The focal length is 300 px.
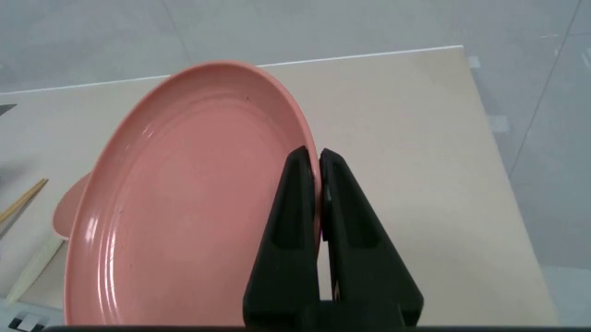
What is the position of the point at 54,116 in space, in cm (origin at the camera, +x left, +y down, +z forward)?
(62.6, -13.5, 79.0)

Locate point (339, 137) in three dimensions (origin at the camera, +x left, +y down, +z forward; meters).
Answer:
(-0.071, -0.045, 0.459)

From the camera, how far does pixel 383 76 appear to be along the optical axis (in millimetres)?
562

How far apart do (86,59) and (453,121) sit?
980 mm

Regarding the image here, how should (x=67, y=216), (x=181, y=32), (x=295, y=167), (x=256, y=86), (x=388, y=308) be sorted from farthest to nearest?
(x=181, y=32)
(x=67, y=216)
(x=256, y=86)
(x=295, y=167)
(x=388, y=308)

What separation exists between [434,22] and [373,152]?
13.15 inches

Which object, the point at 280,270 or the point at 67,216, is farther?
the point at 67,216

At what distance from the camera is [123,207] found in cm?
18.1

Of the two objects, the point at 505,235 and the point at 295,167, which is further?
the point at 505,235

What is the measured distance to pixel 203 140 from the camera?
0.546 ft

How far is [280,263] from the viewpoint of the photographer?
0.242ft

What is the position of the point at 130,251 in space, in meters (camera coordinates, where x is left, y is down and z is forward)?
(0.093, 0.048, 0.172)

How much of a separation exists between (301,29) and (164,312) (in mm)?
622

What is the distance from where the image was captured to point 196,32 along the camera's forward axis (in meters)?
0.718

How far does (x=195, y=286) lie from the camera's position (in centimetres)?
14.8

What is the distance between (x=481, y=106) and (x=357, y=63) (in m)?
0.264

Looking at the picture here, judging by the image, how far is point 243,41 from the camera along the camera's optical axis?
2.307 ft

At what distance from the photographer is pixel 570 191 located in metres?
0.768

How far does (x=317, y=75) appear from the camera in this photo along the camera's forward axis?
2.035 ft

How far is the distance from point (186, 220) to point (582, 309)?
118.3cm

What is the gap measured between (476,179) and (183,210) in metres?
0.330

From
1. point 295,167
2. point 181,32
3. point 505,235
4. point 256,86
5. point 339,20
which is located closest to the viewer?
point 295,167
